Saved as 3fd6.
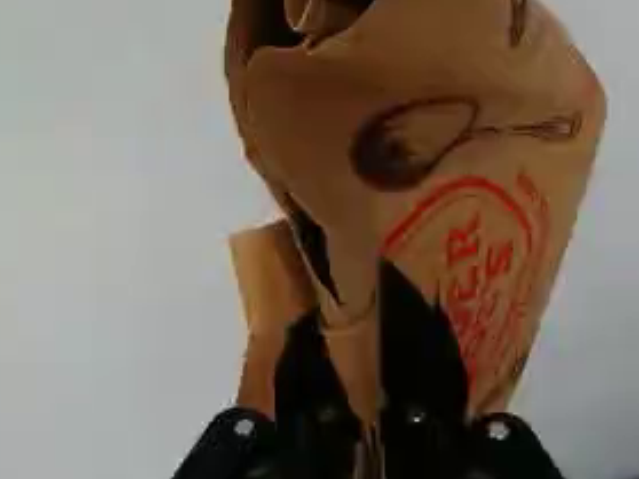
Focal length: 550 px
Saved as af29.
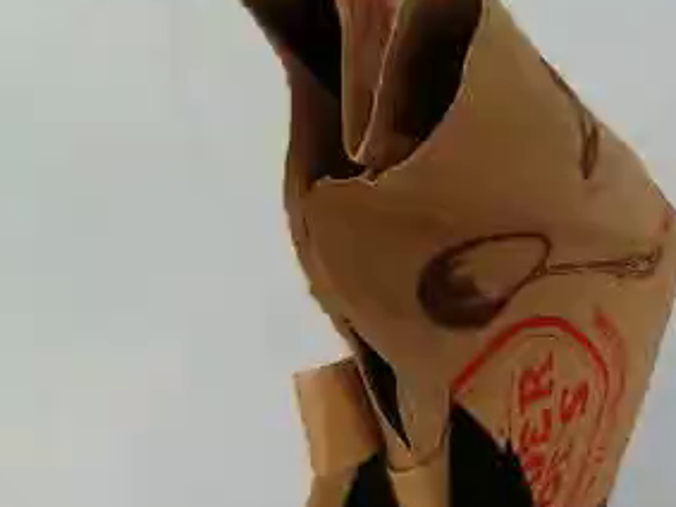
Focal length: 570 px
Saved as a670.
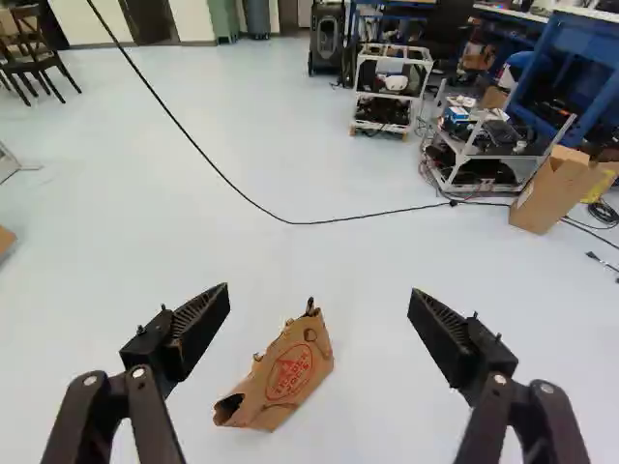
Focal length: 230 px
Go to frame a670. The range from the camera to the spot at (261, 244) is 51 in.
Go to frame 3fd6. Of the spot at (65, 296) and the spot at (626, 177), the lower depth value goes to the spot at (626, 177).
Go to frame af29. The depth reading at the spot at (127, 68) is 43 in.
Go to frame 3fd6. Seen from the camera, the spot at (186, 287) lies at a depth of 34 in.
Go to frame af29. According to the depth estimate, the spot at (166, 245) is 40 in from the camera.
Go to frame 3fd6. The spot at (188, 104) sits 31 in from the camera.
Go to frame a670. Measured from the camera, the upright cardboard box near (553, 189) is 50 in away.
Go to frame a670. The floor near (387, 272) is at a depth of 47 in.
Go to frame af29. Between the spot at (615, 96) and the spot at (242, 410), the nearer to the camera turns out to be the spot at (615, 96).
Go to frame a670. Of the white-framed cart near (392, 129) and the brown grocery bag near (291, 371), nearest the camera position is the brown grocery bag.
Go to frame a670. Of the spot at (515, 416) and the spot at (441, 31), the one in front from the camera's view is the spot at (515, 416).
